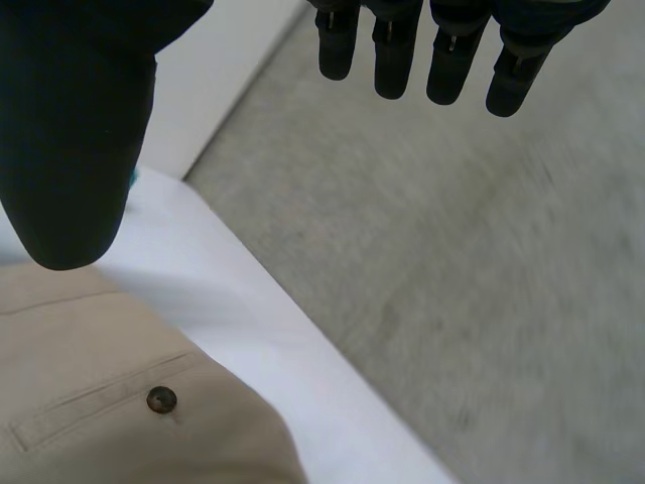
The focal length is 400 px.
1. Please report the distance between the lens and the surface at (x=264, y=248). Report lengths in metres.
Estimated at 0.816m.
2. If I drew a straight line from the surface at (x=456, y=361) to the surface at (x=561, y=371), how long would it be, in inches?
They're about 5.4in apart.
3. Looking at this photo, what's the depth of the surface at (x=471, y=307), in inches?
Around 23.6in.
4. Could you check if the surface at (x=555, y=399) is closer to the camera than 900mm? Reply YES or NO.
YES
